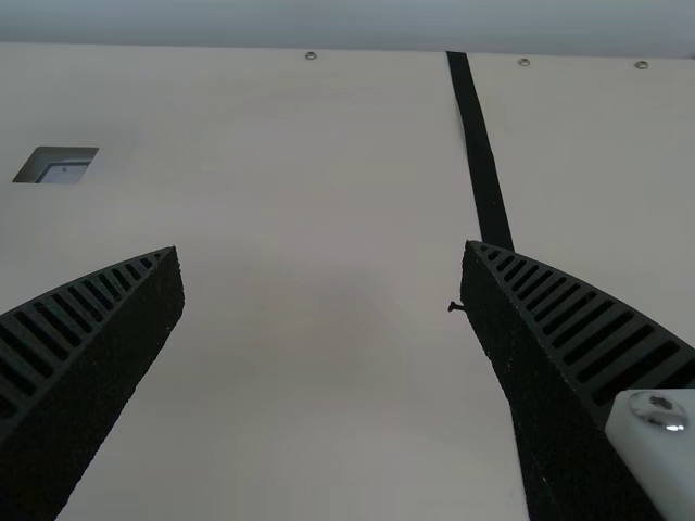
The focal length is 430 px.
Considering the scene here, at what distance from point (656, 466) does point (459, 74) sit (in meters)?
0.502

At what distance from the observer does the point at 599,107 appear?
17.78 inches

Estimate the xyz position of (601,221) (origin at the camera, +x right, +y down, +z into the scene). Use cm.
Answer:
(21.2, -3.2, 35.5)

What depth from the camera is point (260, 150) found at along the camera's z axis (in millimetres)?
408

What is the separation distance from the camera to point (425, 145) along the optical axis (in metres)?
0.411

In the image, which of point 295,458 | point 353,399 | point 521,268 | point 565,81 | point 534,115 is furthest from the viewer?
point 565,81

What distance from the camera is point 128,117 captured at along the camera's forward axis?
439 millimetres

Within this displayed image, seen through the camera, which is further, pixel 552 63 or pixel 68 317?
pixel 552 63

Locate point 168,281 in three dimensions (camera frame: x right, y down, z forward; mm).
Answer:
(-48, 6, 113)

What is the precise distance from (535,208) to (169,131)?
0.354 meters

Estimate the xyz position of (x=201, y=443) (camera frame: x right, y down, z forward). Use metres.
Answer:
(-0.087, 0.109, 0.251)

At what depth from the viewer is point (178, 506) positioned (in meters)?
0.232

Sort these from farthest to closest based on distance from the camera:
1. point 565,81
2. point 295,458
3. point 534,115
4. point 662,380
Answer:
point 565,81 → point 534,115 → point 295,458 → point 662,380

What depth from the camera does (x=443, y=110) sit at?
0.446 m

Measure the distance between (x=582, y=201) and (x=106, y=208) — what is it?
1.349 feet

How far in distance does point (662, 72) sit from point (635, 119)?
116 millimetres

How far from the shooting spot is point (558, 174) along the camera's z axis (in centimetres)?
38.9

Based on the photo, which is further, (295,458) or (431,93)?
(431,93)

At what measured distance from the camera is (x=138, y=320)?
0.321 ft

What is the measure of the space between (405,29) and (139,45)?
1.150 ft

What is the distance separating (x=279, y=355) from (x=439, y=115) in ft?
0.982

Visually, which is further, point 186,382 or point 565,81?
point 565,81

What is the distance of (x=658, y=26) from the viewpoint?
520 mm
